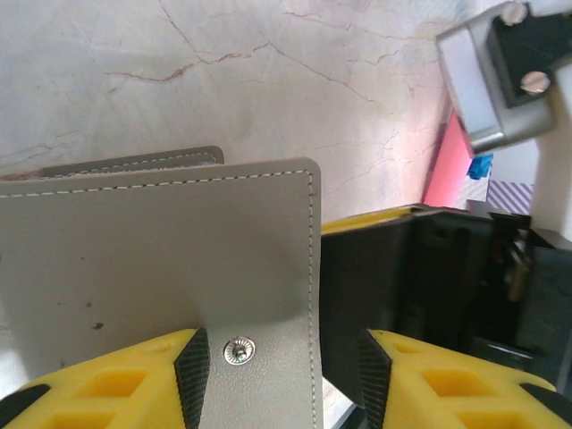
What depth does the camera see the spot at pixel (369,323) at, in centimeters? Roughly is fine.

Somewhere near 11 centimeters.

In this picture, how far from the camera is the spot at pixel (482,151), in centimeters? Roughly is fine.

It's about 11 centimeters away.

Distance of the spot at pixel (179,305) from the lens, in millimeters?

91 millimeters from the camera.

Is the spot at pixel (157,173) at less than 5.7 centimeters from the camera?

no

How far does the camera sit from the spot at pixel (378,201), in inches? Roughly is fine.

The camera is 9 inches from the spot at pixel (378,201).

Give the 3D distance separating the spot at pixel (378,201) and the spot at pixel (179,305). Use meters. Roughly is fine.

roughly 0.18 meters

